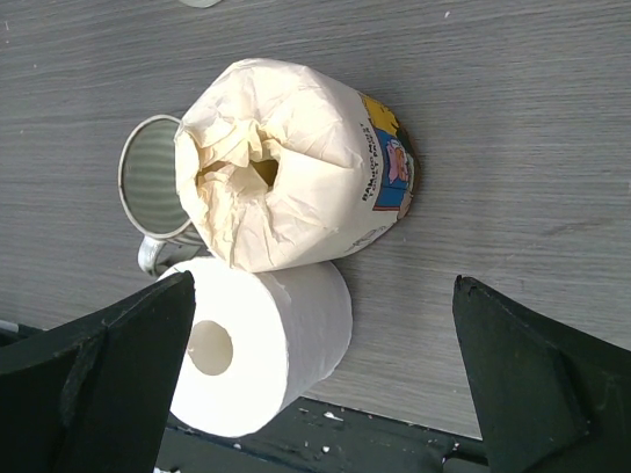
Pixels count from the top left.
Is point x=317, y=319 more than 55 centimetres from where the picture was taken? Yes or no?

No.

Tell me the distance from the camera to point x=78, y=96.

Approx. 45.7 centimetres.

Given point x=452, y=20 and point x=71, y=409, return the one closer to the camera.

Point x=71, y=409.

closest to cam between point x=581, y=366 and point x=325, y=296?

Point x=581, y=366.

From this vantage point, how far off is point x=614, y=196?

Approx. 26.3 centimetres.

Say how far point x=581, y=366 is from point x=614, y=196.

Approx. 23.8 centimetres.

